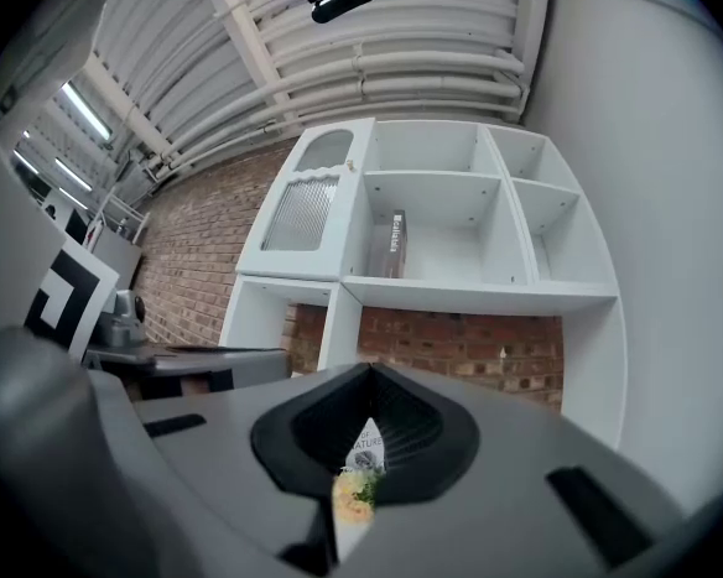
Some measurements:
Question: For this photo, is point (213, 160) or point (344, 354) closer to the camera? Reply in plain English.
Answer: Point (344, 354) sits closer.

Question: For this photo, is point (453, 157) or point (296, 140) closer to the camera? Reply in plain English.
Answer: Point (453, 157) sits closer.

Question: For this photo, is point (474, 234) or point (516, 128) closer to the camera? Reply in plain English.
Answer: Point (474, 234) sits closer.

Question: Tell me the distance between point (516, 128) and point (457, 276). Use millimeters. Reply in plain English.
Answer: Best guess: 1350mm.

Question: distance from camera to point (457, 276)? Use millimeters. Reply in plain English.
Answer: It's roughly 570mm from the lens.

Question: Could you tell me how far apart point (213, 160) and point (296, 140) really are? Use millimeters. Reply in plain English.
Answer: It's about 1151mm.

